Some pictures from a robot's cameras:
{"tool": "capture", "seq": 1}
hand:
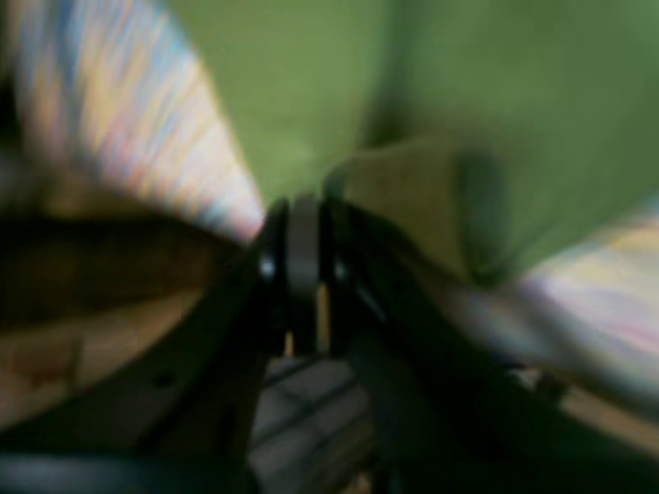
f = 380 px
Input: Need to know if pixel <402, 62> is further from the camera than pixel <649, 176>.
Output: Yep.
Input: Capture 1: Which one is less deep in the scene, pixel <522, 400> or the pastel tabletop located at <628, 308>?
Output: Pixel <522, 400>.
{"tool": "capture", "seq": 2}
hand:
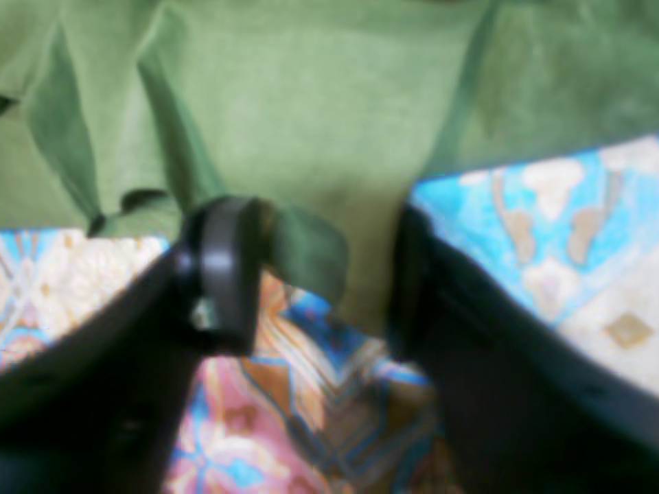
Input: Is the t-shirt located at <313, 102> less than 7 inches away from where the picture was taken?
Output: Yep.
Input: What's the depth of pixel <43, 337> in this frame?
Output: 7.6 inches.
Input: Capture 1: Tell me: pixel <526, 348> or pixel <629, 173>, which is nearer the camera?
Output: Pixel <629, 173>.
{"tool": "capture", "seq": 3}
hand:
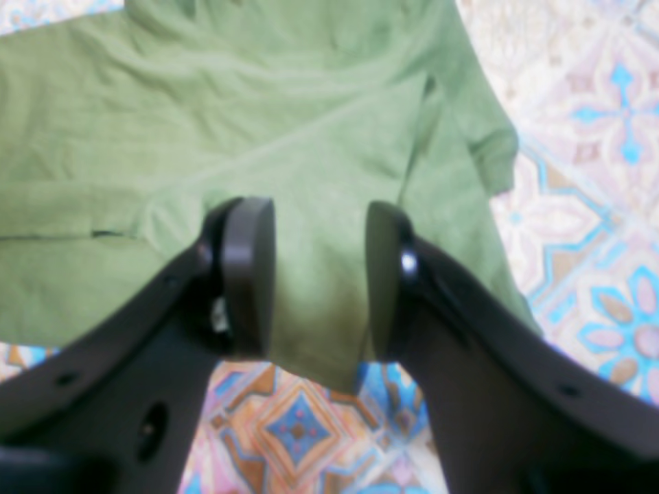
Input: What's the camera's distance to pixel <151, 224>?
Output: 10.7 inches.
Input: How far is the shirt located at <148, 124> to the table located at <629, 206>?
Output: 12.9 inches.
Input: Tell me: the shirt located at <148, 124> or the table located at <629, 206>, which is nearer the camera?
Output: The table.
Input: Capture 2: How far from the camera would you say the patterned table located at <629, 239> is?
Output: 3.7 inches.
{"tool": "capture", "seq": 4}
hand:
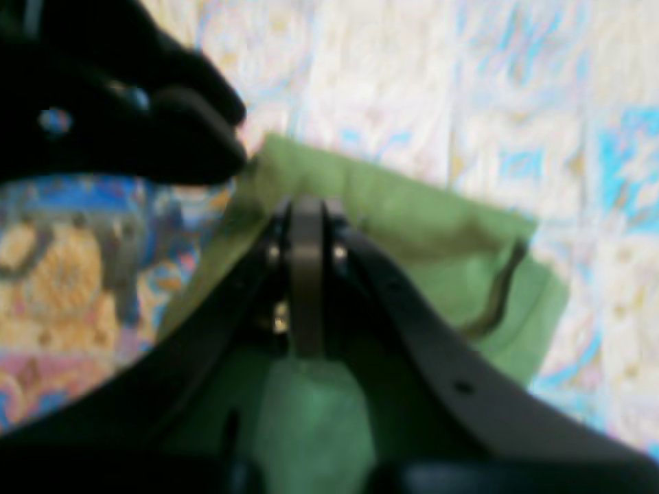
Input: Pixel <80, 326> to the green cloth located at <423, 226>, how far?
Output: 8.0 inches.
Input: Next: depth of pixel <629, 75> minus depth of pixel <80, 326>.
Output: 1.3 inches.
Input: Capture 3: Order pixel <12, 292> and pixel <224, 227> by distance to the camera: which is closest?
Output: Pixel <224, 227>.
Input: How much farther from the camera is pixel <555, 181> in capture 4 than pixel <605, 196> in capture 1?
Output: 4.6 inches.
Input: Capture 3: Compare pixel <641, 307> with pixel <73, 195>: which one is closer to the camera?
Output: Pixel <641, 307>.
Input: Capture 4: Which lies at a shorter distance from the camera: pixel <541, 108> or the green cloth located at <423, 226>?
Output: The green cloth located at <423, 226>.
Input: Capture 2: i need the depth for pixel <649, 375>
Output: 3.7 inches.
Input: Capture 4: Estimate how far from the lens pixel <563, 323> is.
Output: 8.2 inches.
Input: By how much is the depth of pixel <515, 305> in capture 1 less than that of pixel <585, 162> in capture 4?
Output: 4.0 inches.
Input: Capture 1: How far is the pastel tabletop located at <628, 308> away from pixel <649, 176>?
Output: 1.5 inches.
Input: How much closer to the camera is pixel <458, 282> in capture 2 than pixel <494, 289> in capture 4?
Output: 4.9 inches.
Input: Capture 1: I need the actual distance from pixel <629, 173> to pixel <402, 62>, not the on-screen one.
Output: 3.1 inches.
